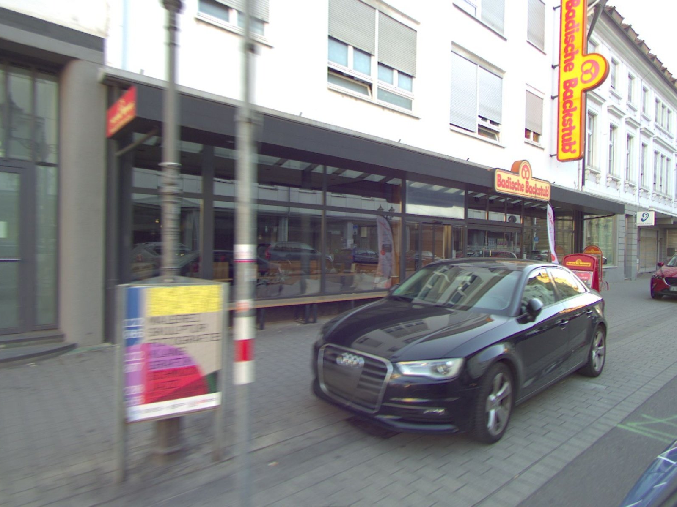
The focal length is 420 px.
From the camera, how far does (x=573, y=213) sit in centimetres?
1719

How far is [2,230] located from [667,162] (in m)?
32.6

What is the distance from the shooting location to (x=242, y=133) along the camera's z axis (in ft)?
6.74

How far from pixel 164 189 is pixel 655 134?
27.5 meters

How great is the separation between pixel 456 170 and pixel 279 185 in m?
5.12

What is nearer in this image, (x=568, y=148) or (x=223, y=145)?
(x=223, y=145)

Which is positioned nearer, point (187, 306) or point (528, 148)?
point (187, 306)

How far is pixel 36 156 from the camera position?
5.79 metres

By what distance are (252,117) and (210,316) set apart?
18.9ft

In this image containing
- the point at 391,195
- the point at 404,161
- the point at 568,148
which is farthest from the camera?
the point at 568,148

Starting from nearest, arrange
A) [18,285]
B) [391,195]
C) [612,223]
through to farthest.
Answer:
[18,285]
[391,195]
[612,223]

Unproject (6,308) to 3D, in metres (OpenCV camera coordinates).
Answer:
(-4.49, 0.71, 5.63)

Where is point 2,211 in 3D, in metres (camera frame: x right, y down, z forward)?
(-4.52, -0.55, 5.60)

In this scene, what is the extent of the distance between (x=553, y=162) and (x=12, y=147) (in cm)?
1574

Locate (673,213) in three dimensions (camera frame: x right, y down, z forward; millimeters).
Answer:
(21175, -2458, 26781)

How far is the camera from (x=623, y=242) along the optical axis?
20.5 meters

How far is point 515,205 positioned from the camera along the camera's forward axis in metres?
14.5

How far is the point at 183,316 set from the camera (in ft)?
22.4

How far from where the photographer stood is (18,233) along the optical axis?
5724mm

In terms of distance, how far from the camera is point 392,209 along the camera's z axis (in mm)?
10306

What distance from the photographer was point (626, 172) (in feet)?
67.6

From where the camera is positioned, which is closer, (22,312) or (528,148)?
(22,312)

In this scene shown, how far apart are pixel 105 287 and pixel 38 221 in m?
1.29
